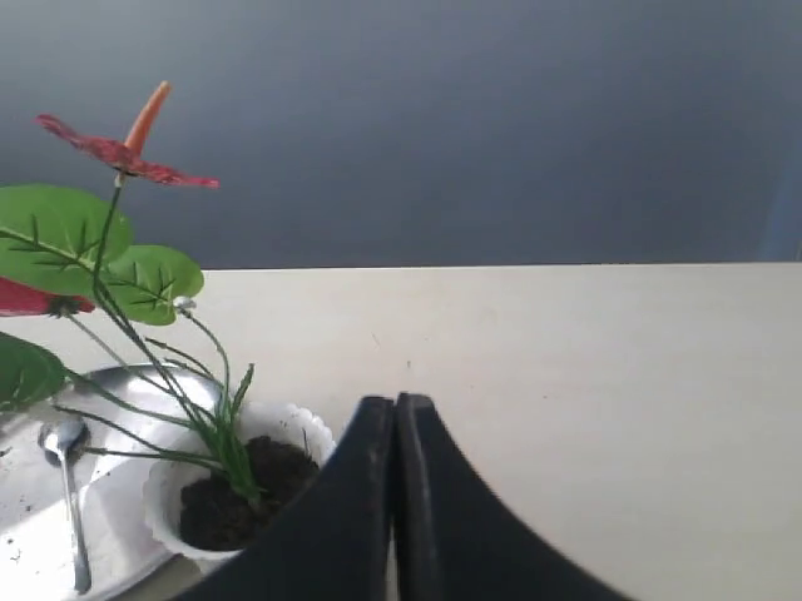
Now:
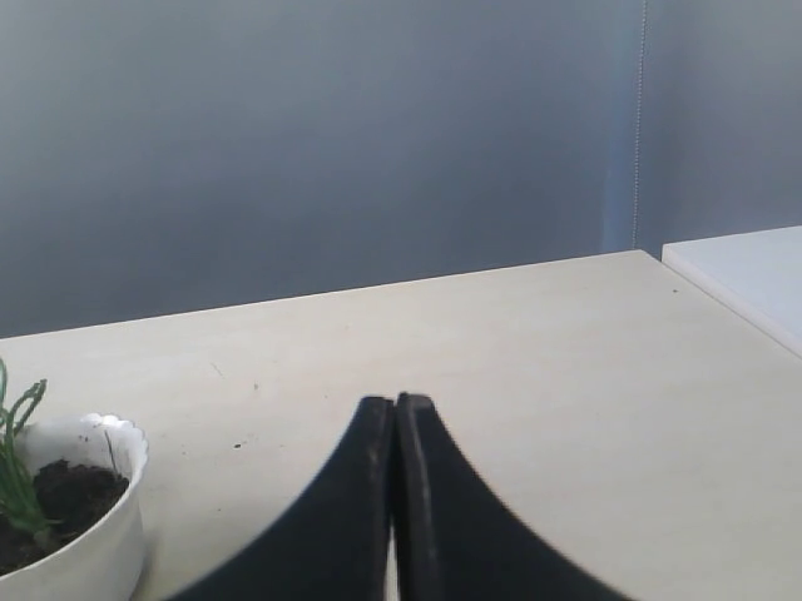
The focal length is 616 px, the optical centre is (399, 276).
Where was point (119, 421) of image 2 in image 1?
[313, 416]
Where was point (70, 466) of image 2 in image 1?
[272, 441]
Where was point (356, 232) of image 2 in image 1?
[505, 185]
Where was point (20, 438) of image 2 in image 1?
[237, 416]
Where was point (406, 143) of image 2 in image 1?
[570, 100]
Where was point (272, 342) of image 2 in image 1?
[423, 316]
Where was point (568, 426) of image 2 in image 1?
[700, 465]
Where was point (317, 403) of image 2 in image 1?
[463, 393]
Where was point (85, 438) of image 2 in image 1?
[285, 424]
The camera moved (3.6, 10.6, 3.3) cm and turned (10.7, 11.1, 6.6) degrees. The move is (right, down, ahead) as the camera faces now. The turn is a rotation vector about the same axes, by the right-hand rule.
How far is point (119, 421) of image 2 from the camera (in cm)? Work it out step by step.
In image 1: (313, 416)
Lens distortion: small
With the camera's turn undone = (313, 416) rotated by (-10.7, -11.1, -6.6) degrees = (202, 572)
Disparity in y = 572 − 421 = 151 px
Pixels from centre = 572 − 276 = 296 px
Depth = (focal length × move down − pixels from centre × move ahead) / disparity = (616 × 10.6 − 296 × 3.3) / 151 = (6529.6 − 976.8) / 151 = 5552.8 / 151 = 36.8 cm
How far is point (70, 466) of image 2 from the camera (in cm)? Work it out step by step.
In image 1: (272, 441)
Lens distortion: small
With the camera's turn undone = (272, 441) rotated by (-10.7, -11.1, -6.6) degrees = (156, 611)
Disparity in y = 611 − 466 = 145 px
Pixels from centre = 611 − 276 = 335 px
Depth = (focal length × move down − pixels from centre × move ahead) / disparity = (616 × 10.6 − 335 × 3.3) / 145 = (6529.6 − 1105.5) / 145 = 5424.1 / 145 = 37.4 cm
